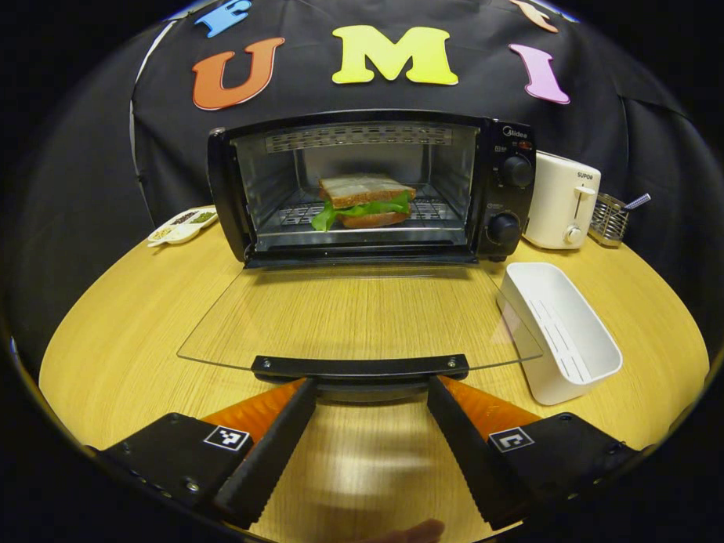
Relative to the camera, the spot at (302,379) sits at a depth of 13.7 centimetres.
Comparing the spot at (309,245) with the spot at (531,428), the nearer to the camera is the spot at (531,428).
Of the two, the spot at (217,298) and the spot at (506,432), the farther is the spot at (217,298).
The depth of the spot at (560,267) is 25.6 centimetres.
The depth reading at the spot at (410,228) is 25.5 centimetres.
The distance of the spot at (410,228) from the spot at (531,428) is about 23.0 centimetres.
